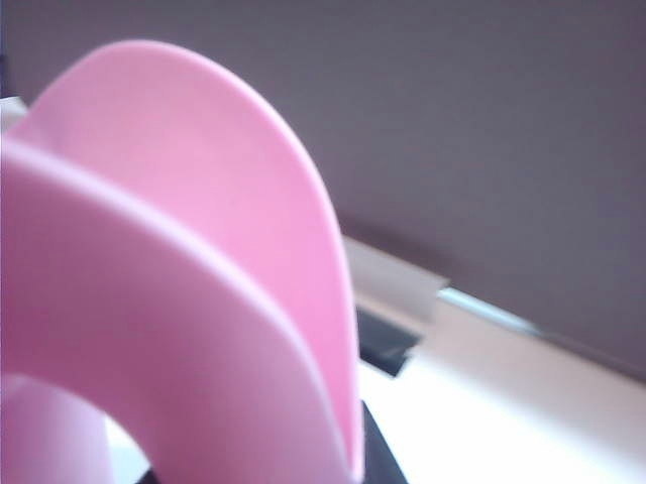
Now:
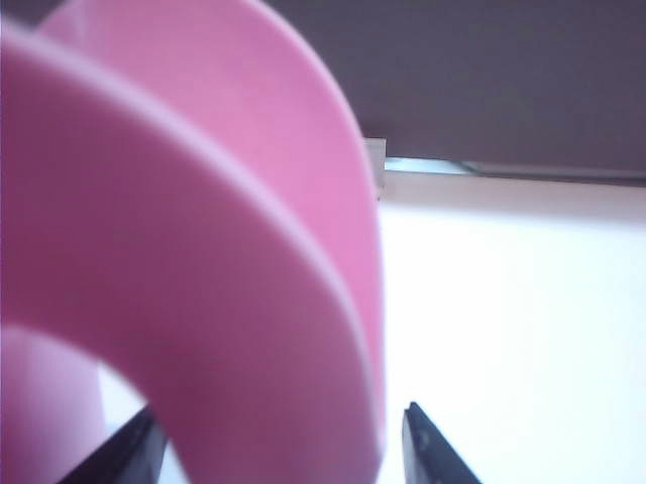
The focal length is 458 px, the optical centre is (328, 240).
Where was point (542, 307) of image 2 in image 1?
out of view
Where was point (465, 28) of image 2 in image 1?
[566, 200]
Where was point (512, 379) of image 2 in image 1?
out of view
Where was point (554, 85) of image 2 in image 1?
out of view
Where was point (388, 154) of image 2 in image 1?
[449, 286]
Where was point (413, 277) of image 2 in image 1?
out of view
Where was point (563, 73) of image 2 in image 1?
out of view
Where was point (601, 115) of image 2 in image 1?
out of view
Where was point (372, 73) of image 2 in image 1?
[451, 210]
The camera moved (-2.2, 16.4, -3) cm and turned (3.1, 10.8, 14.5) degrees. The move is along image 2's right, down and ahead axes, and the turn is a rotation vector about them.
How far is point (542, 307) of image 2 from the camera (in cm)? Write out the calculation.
Same point in image 1: out of view, so can't triangulate
Estimated depth ≈ 33.4 cm
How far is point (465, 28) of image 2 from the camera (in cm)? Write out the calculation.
Same point in image 1: (566, 200)
Lens distortion: small
Corrected for the turn = (566, 200) rotated by (-3.1, -10.8, -14.5) degrees = (452, 183)
Parallax in y = 183 - 28 = 155 px
Pixels from centre = 183 - 240 = -57 px
Depth = (focal length · move down - pixels from centre · move ahead) / parallax = (458 · 16.4 - (-57) · (-3)) / 155 = (7511.2 - 171) / 155 = 7340.2 / 155 = 47.4 cm
